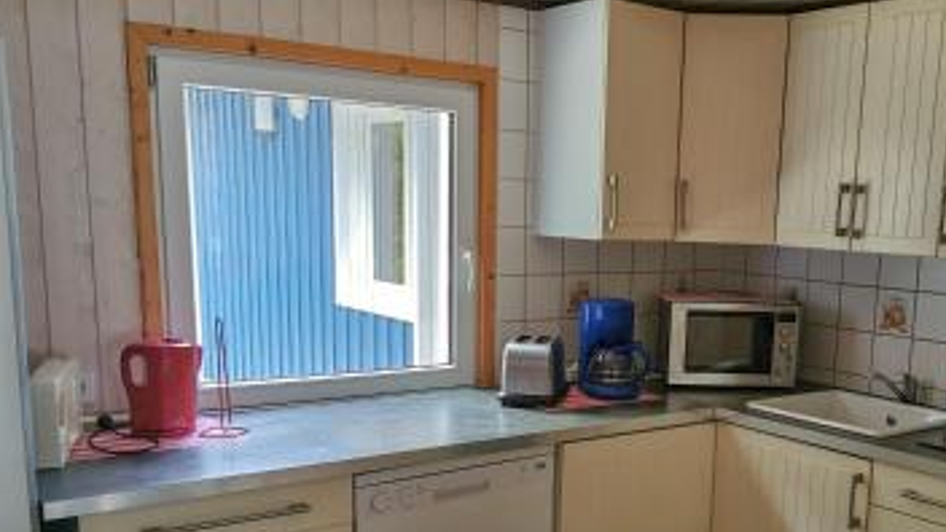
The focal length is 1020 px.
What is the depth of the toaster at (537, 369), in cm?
297.3
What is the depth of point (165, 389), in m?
2.432
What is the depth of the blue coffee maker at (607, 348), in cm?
315.2
